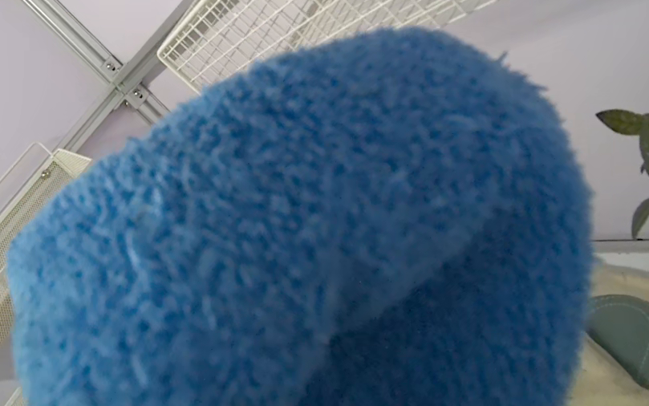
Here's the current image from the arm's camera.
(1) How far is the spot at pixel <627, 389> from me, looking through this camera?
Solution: 46.5 centimetres
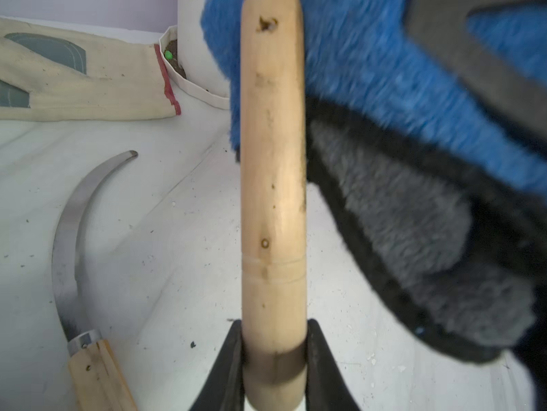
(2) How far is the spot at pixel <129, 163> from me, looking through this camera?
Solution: 23.6 centimetres
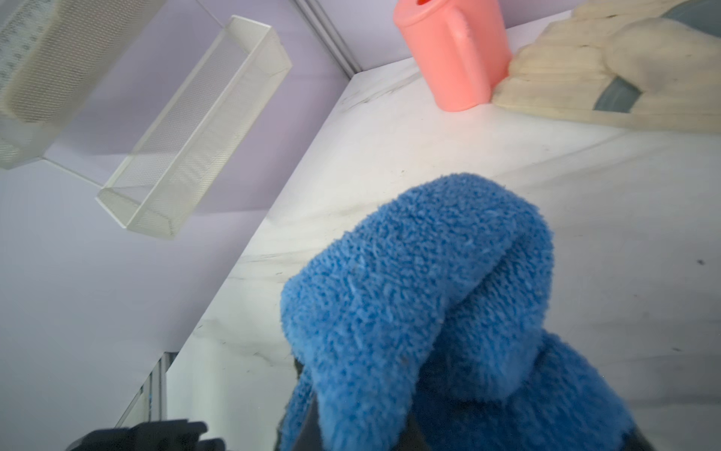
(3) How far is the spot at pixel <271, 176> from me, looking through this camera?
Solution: 57.5 centimetres
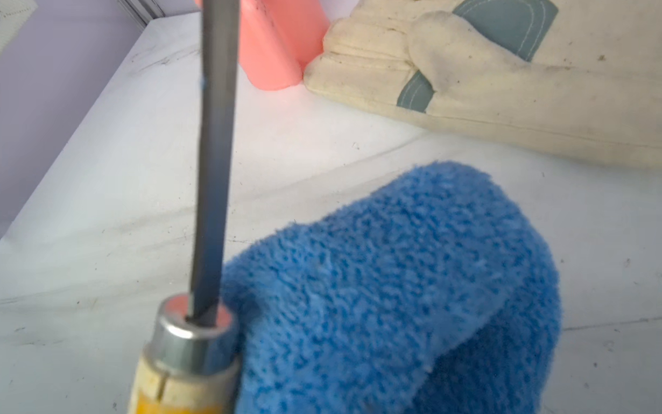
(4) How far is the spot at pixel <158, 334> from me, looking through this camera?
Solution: 6.3 centimetres
